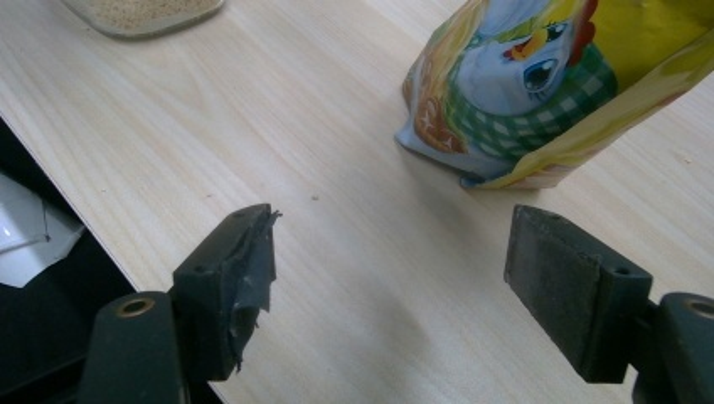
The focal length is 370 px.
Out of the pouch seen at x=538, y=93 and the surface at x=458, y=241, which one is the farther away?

the surface at x=458, y=241

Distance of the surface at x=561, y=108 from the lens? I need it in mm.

about 95 mm

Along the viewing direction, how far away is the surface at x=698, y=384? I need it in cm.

about 4.9 cm

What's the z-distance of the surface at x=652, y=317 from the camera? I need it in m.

about 0.066 m

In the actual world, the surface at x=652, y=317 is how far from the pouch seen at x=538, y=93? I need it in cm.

about 5.9 cm

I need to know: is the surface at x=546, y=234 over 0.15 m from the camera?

no

